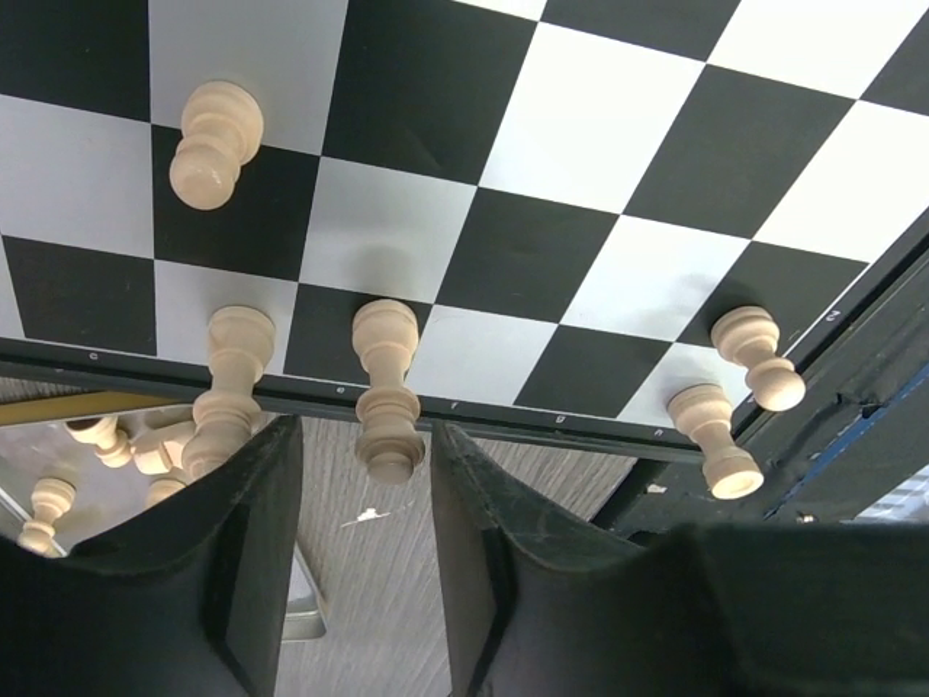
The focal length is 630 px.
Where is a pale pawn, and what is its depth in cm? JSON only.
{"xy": [701, 410], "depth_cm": 18.6}
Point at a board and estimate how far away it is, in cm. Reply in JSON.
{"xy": [572, 170], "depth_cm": 13.9}
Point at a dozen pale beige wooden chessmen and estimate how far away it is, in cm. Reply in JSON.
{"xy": [385, 320], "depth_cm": 16.1}
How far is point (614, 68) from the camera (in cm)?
12.3
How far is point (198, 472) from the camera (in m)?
0.14
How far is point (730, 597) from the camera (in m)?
0.03
